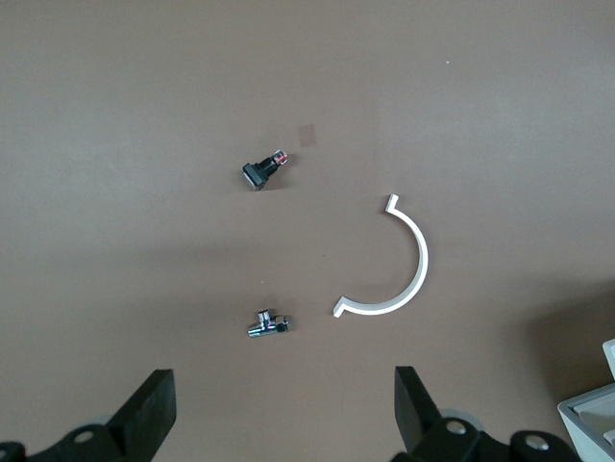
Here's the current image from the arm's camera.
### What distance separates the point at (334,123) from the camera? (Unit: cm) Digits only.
52.4

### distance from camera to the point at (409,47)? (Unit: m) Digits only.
0.506

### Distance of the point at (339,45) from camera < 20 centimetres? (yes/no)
No.

